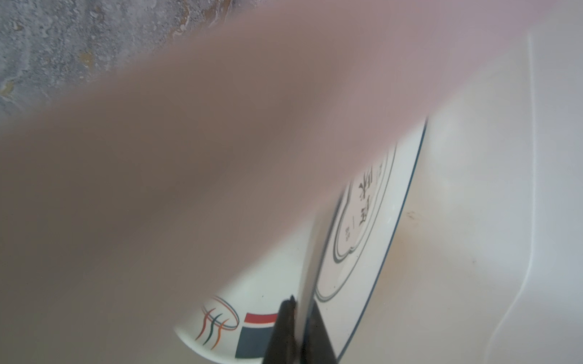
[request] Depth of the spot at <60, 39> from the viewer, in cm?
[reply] 13.6 cm
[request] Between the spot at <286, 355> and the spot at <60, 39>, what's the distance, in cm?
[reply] 18.8 cm
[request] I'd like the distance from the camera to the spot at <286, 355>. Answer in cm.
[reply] 6.7 cm
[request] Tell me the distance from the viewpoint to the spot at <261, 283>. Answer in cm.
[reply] 17.7 cm
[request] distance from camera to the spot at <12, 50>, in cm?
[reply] 13.0 cm
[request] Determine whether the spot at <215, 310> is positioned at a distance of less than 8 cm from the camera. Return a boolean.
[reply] false
